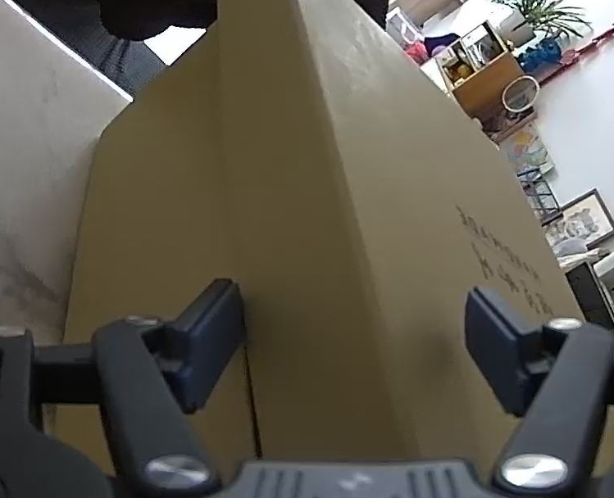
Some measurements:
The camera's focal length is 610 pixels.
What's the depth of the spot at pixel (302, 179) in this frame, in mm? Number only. 153
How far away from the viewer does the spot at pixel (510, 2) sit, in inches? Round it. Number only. 126
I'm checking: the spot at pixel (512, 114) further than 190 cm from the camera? yes
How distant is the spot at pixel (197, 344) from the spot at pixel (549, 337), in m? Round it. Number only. 0.07
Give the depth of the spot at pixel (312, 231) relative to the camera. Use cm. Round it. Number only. 15
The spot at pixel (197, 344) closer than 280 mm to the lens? yes
